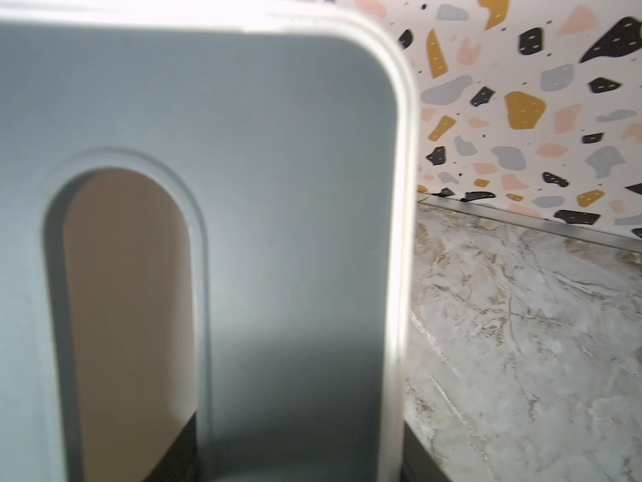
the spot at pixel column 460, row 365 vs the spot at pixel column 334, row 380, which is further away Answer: Farther: the spot at pixel column 460, row 365
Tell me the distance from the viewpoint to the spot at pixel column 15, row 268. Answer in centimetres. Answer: Depth: 5.3 centimetres.
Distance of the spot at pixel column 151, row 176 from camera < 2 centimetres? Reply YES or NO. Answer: NO
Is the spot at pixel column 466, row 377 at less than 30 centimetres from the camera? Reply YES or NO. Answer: NO
